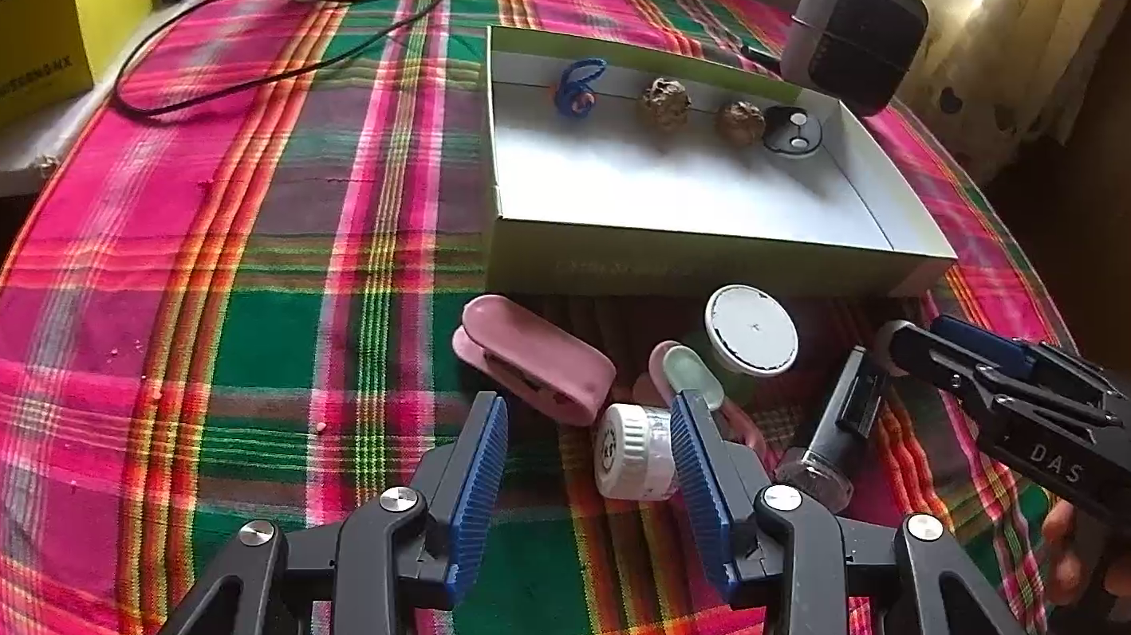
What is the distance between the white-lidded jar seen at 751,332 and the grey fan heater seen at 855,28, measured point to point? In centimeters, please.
31.5

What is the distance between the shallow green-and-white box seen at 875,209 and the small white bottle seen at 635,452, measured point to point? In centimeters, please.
24.3

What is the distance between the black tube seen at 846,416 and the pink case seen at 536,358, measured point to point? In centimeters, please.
10.6

